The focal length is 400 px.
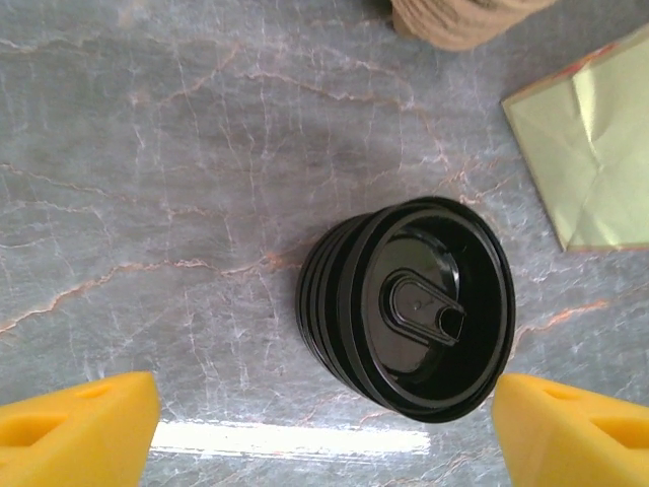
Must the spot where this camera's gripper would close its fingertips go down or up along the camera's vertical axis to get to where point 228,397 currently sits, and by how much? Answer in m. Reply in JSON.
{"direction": "down", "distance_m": 0.044}

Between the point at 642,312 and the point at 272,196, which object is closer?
the point at 272,196

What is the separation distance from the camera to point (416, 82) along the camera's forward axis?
0.790 ft

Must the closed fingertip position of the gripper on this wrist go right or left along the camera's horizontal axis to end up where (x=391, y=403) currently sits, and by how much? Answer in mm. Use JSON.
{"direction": "right", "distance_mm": 27}

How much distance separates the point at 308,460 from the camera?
216 mm

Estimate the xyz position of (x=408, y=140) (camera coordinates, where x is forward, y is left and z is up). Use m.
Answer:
(0.238, -0.053, 0.062)

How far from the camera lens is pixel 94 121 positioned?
191 mm

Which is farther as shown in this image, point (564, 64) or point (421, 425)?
point (564, 64)

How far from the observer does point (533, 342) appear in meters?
0.259

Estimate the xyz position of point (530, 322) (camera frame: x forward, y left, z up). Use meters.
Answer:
(0.259, -0.138, -0.051)

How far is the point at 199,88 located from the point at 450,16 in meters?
0.126

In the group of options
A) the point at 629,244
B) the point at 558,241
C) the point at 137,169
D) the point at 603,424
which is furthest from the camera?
the point at 558,241

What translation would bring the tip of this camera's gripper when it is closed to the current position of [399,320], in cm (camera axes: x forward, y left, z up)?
(8.2, -3.4, 0.1)

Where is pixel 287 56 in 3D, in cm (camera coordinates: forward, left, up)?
(21.9, 1.8, 10.4)

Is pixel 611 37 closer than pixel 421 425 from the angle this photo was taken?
No

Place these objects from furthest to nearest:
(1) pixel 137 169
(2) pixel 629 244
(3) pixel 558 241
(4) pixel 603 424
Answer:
(3) pixel 558 241 > (2) pixel 629 244 > (1) pixel 137 169 > (4) pixel 603 424

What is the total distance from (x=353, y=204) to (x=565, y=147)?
0.124 m

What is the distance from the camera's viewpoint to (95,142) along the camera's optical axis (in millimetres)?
191

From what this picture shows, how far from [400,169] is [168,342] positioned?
0.520ft

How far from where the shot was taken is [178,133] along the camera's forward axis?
20.2cm

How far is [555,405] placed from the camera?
0.240 ft

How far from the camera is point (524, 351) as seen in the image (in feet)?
0.845

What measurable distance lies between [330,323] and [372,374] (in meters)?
0.026

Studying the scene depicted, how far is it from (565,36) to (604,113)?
0.378 ft

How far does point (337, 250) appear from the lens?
0.556 feet

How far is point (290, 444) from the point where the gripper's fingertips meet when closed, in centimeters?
14.1

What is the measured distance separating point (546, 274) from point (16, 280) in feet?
0.989
